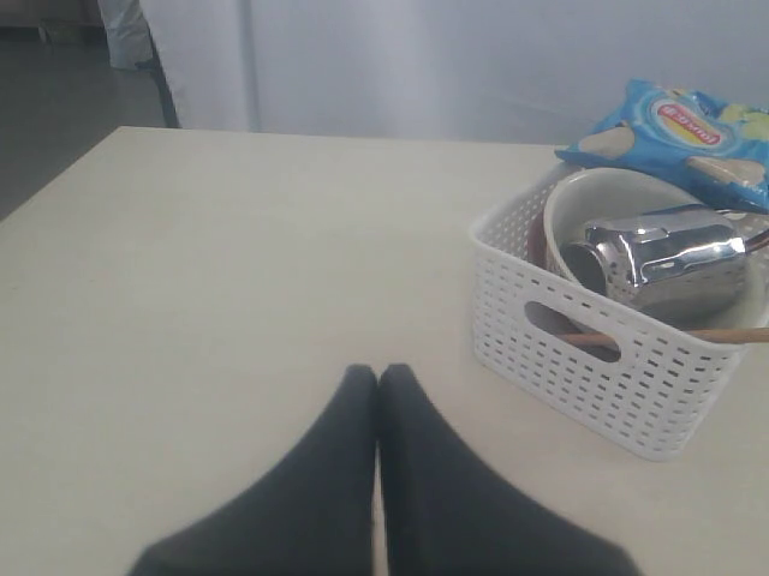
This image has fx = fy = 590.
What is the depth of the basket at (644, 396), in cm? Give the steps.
Physical span ≈ 15.7 cm
Opposite edges: (484, 217), (690, 436)
Apparent span = √((690 - 484)² + (436 - 217)²) = 301 px
Depth = focal length · physical span / apparent span = 590 · 15.7 / 301 = 30.8 cm
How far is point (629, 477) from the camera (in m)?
0.32
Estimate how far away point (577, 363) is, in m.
0.32
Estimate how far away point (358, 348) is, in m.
0.41
